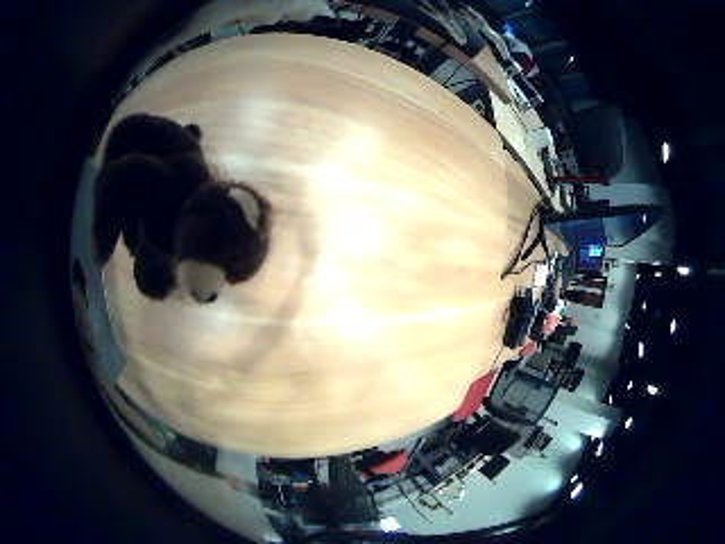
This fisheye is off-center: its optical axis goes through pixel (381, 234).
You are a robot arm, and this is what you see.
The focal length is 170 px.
Prompt: From this vantage point, how far off is the spot at column 313, row 327 in centimeters? Format: JSON
Response: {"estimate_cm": 17.4}

Prompt: Next, the distance between the spot at column 300, row 221 and the spot at column 243, row 327. Report lengths in centimeters. Format: JSON
Response: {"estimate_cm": 13.2}

Prompt: What's the distance from my viewpoint to the spot at column 243, row 327 in centimeters? Format: JSON
Response: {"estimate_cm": 14.1}

Prompt: Estimate the real-world distance between the spot at column 451, row 162 and the spot at column 313, row 327. Report lengths in centimeters. Format: JSON
Response: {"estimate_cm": 31.1}

Prompt: Which of the spot at column 422, row 114 or the spot at column 334, row 223 is the shorter distance from the camera? Format: JSON
Response: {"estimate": "spot at column 334, row 223"}

Prompt: Please estimate how far the spot at column 422, row 114 lies from the spot at column 318, row 164. Report lengths in centimeters. Format: JSON
Response: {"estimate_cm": 19.1}

Prompt: Who is nearer to the camera, the spot at column 300, row 221 or the spot at column 451, row 162? Format: JSON
Response: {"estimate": "spot at column 300, row 221"}

